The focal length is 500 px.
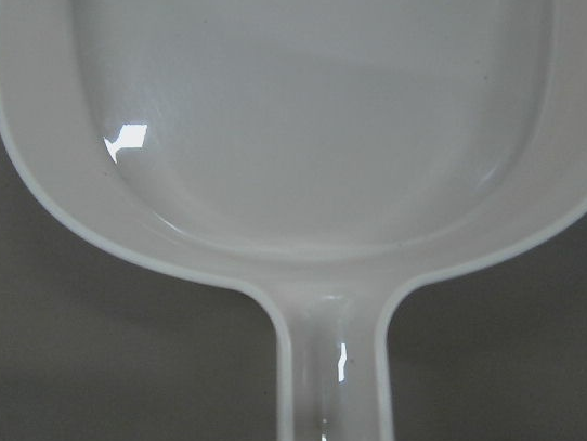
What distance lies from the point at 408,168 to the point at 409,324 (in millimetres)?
71

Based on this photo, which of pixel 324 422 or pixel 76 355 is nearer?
pixel 324 422

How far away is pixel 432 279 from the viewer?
153 mm

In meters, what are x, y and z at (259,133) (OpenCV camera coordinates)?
(-0.014, -0.036, 0.211)

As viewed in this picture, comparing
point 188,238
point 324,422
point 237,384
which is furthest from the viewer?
point 237,384

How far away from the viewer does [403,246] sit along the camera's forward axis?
198 millimetres

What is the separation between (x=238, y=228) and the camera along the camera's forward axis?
0.204 metres

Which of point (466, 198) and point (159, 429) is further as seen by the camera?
point (159, 429)

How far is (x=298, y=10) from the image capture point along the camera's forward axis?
0.719 feet

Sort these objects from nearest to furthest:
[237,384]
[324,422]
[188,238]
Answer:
[324,422], [188,238], [237,384]

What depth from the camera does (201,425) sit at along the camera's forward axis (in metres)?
0.224

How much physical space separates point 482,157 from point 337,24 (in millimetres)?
84

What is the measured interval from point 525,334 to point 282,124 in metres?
0.143

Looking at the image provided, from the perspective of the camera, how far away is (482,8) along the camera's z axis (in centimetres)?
22.0

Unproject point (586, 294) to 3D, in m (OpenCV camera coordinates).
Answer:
(0.131, 0.033, 0.224)

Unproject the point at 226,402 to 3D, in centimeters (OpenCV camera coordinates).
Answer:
(-3.0, 8.2, 22.4)

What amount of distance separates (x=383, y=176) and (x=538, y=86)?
0.074 metres

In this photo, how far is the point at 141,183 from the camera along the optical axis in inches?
8.15

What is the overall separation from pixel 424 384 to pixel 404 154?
10.4 centimetres

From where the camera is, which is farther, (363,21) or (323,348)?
(363,21)

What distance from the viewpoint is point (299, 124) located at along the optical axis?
0.211m

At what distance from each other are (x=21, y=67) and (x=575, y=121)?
0.203m

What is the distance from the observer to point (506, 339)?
0.225 metres
